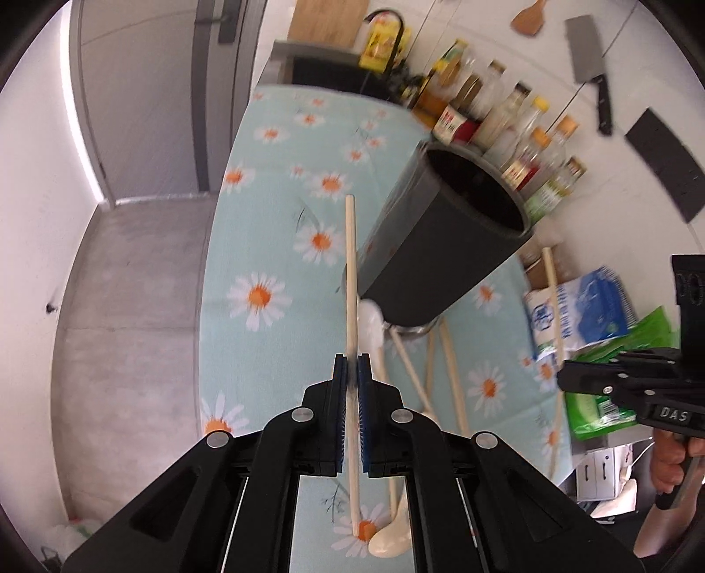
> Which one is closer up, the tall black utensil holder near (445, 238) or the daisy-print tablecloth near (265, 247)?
The tall black utensil holder
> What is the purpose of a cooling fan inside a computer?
It moves air to carry heat away from the components and prevent overheating.
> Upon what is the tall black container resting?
A floral tablecloth
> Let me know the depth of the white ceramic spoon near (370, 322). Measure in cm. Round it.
25 centimetres
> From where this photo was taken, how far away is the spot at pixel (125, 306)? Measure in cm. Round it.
93 centimetres
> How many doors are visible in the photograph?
One door
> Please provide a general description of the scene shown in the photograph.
The photograph shows a kitchen counter covered with a pale blue-green cloth printed with daisies. A tall dark container, several utensils, a row of bottles and some colourful packages are arranged on it. A grey door and a tiled floor are visible to the left, and black gripper jaws extend into the foreground.
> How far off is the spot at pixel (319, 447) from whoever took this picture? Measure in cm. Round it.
7 centimetres
